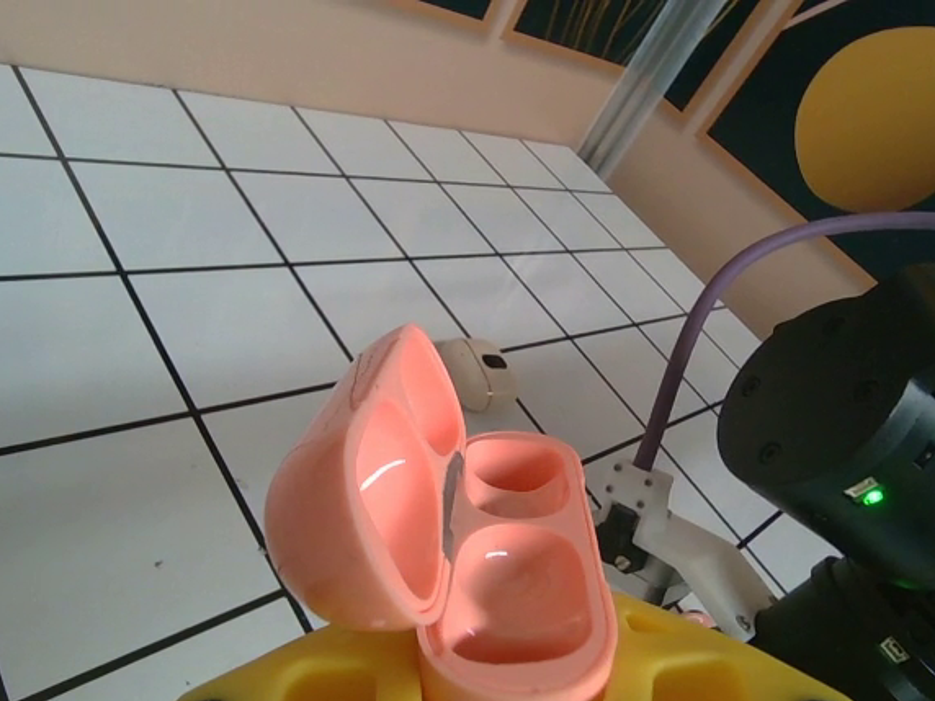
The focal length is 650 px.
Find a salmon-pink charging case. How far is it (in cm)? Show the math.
Position in the image: (404, 523)
Opposite edges: (311, 426), (611, 664)
Apparent size = sqrt((611 - 311)**2 + (664 - 426)**2) = 383 px
True size ~ 3.9 cm
Depth = focal length * true size / apparent size = 650 * 3.9 / 383 = 6.6 cm
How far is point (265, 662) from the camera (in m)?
0.070
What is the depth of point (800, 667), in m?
0.204
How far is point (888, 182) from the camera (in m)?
0.660
